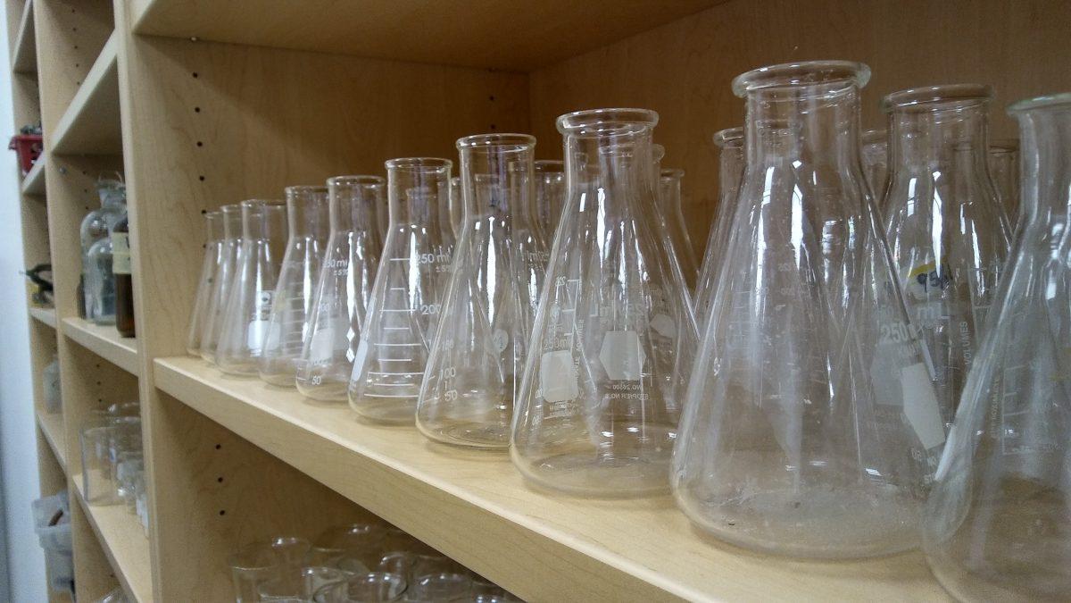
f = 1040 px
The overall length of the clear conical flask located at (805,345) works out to 0.145 m.
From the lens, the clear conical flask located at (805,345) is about 0.303 m away.
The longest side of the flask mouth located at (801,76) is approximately 0.040 m.
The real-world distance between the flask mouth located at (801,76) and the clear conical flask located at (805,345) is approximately 0.080 m.
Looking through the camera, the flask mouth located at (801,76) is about 0.308 m away.
